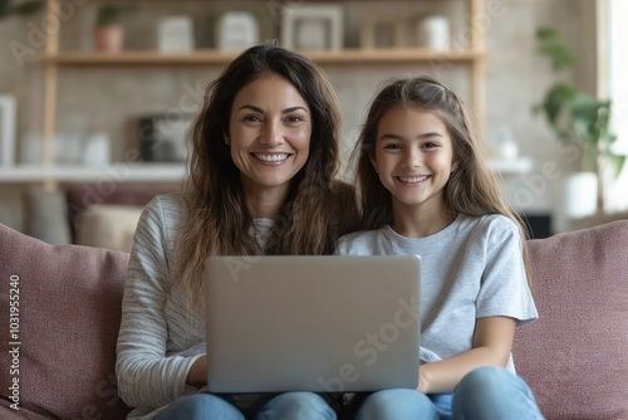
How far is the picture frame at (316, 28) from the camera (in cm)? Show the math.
Edges: (281, 28), (343, 28)
Actual size ≈ 30.5 cm
Size in the image = 343 − 281 = 62 px
Focal length ≈ 950 px
Distance = focal length × actual size / size in the image = 950 × 30.5 / 62 = 467.3 cm
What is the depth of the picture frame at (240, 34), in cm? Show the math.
Edges: (216, 31), (259, 31)
Actual size ≈ 20.9 cm
Size in the image = 259 − 216 = 43 px
Distance = focal length × actual size / size in the image = 950 × 20.9 / 43 = 461.7 cm
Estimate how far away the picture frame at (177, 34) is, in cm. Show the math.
Edges: (157, 34), (193, 34)
Actual size ≈ 18.0 cm
Size in the image = 193 − 157 = 36 px
Distance = focal length × actual size / size in the image = 950 × 18.0 / 36 = 475.0 cm
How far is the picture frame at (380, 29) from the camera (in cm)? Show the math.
Edges: (360, 32), (405, 32)
Actual size ≈ 22.4 cm
Size in the image = 405 − 360 = 45 px
Distance = focal length × actual size / size in the image = 950 × 22.4 / 45 = 472.9 cm
